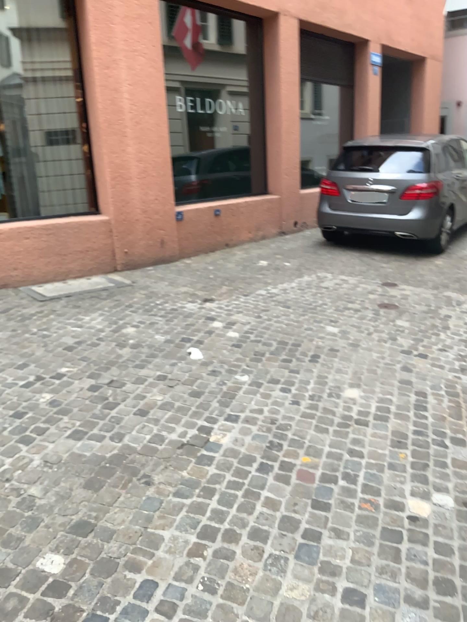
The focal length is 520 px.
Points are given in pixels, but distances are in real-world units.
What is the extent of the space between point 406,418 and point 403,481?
64 centimetres

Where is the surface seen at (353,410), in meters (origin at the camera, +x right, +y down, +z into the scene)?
(0.73, 0.65, 3.16)

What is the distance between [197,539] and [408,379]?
6.82 ft

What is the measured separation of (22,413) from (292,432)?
1536 millimetres

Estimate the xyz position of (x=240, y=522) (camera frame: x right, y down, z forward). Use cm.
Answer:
(4, 93, 221)

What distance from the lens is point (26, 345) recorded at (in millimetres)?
3906

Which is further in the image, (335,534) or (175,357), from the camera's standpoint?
(175,357)

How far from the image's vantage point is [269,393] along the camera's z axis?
334 centimetres

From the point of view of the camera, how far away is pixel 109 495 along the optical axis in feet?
7.66

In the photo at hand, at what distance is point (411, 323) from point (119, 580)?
3.55 meters

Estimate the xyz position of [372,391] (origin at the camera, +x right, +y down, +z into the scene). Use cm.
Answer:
(92, 57, 342)

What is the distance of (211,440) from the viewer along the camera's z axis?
281 cm

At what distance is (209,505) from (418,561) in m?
0.88

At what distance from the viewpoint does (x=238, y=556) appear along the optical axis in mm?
2033

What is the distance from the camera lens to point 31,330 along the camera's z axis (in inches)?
165

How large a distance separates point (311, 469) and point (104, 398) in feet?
4.34

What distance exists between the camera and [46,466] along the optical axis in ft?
8.24

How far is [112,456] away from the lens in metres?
2.61

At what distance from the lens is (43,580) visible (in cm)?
189
